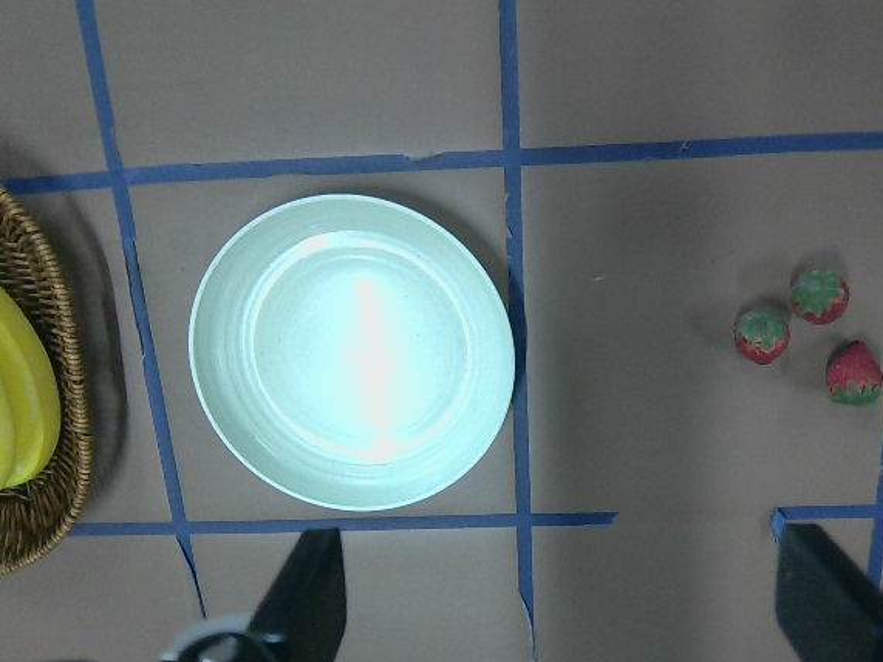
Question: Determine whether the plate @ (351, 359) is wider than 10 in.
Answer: No.

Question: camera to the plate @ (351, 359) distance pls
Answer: 45.9 cm.

